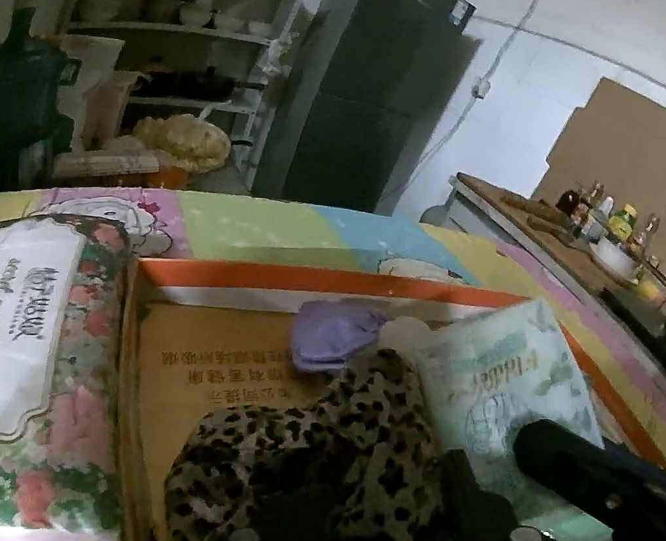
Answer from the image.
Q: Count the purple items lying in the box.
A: Just one
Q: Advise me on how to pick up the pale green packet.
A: Pinch it gently by a free edge and lift it slowly, so that the soft wrapping doesn't tear or get crushed.
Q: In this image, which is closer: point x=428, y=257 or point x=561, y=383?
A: Point x=561, y=383.
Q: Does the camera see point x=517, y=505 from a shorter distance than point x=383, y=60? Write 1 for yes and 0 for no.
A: 1
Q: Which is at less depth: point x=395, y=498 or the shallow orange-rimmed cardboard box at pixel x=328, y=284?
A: Point x=395, y=498.
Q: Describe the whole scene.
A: An open box with an orange rim sits on a colourful cartoon-patterned tablecloth, holding several soft items and a pale green packet, with a floral-patterned package beside it. Behind the table are shelves with bowls and pans, a tall dark cabinet or fridge, and a counter with bottles against a white wall. Part of a black gripper shows at the lower right.
